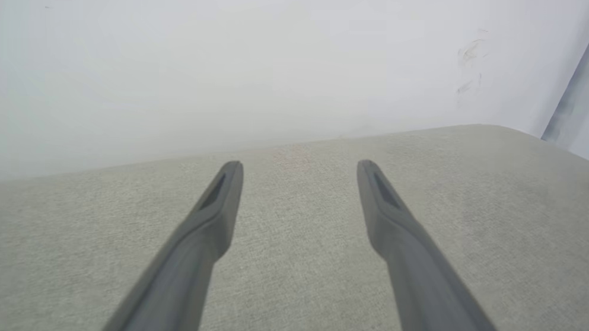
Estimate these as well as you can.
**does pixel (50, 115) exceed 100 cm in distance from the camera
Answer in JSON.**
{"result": false}

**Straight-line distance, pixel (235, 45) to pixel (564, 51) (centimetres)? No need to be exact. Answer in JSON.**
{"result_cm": 98}

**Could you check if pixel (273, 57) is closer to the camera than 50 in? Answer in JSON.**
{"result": true}

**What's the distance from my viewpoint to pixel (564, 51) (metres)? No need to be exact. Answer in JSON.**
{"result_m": 0.80}

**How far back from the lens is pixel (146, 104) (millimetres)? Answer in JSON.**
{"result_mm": 494}

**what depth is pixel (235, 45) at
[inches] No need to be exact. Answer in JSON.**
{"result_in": 19}

